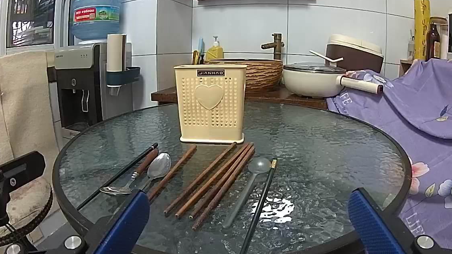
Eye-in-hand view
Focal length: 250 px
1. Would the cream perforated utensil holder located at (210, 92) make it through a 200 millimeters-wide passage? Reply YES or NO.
YES
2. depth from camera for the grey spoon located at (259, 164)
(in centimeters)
39.3 centimeters
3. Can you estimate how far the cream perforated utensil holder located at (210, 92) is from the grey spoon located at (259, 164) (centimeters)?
17.4 centimeters
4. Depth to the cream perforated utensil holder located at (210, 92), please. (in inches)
18.7 inches
